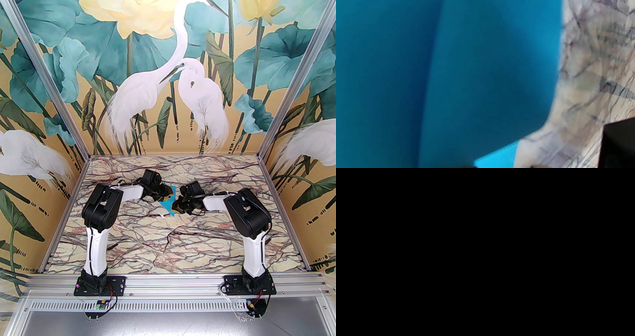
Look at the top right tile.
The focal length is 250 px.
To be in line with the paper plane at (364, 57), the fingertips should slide 2.6 cm left.
